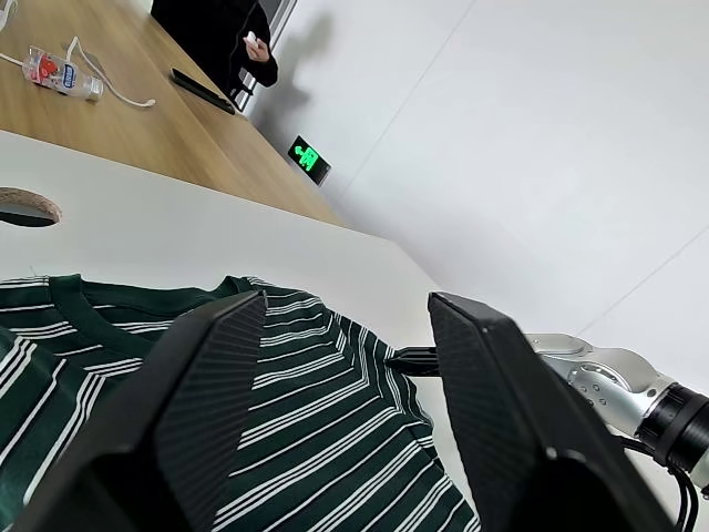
From the camera, how far is the bottle at [45, 69], in mm? -> In camera coordinates, the bottle at [45, 69] has a depth of 388 mm.
I'd like to know the width of the bottle at [45, 69]. Use mm. -> For the bottle at [45, 69], the width is 38 mm.
